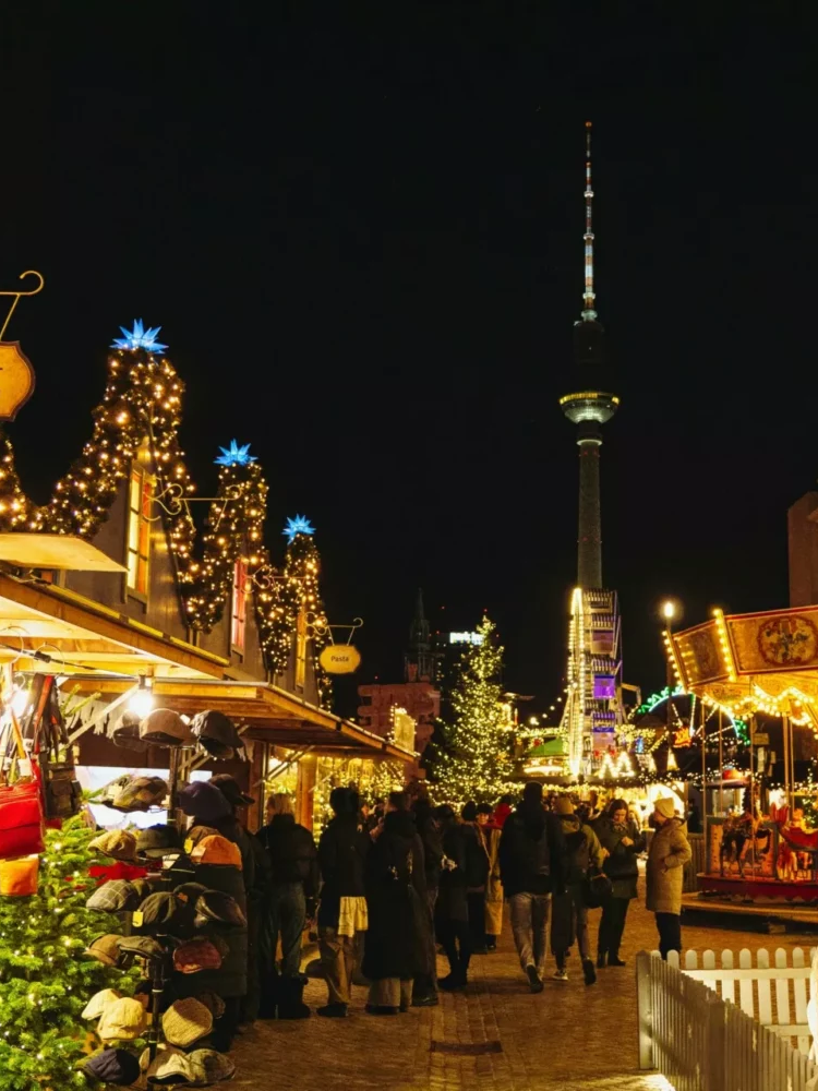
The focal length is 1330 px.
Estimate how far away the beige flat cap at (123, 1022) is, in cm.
712.1
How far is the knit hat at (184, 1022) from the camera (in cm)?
709.4
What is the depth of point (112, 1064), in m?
6.91
